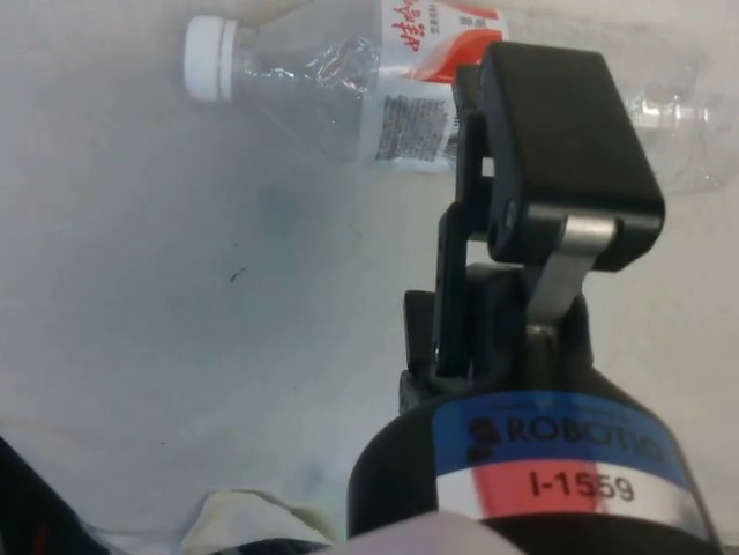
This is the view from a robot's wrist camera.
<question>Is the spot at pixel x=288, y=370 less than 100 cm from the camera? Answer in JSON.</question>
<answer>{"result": true}</answer>
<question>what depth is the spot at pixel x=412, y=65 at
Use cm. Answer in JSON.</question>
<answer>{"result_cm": 25.6}</answer>
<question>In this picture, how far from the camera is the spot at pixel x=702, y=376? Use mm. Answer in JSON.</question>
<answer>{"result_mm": 504}</answer>
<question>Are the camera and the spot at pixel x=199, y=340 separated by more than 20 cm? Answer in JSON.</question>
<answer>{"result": true}</answer>
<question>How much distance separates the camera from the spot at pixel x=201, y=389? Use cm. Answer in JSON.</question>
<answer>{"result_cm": 51.0}</answer>
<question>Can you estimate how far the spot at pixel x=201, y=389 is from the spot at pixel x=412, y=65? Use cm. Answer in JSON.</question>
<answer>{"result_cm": 32.7}</answer>
